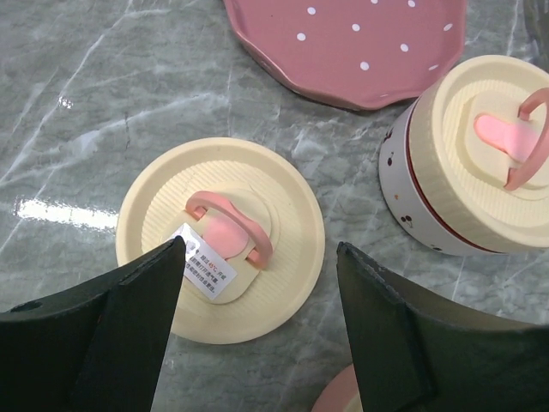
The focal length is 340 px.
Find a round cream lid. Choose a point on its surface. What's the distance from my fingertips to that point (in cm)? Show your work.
Where the fingertips would meet: at (259, 248), depth: about 14.9 cm
Round cream lid: at (472, 143), depth: about 18.0 cm
Forward = object depth - fingertip depth = 18.0 - 14.9 = 3.1 cm
Right of the fingertips: about 11.3 cm
Down from the fingertips: about -5.2 cm
Total distance = sqrt(forward^2 + right^2 + down^2) = sqrt(3.1^2 + 11.3^2 + (-5.2)^2) = 12.8 cm
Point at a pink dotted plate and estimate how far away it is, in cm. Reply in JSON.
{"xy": [355, 55], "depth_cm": 24.4}
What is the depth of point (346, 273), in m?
0.13
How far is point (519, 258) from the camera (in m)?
0.25
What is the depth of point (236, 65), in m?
0.23
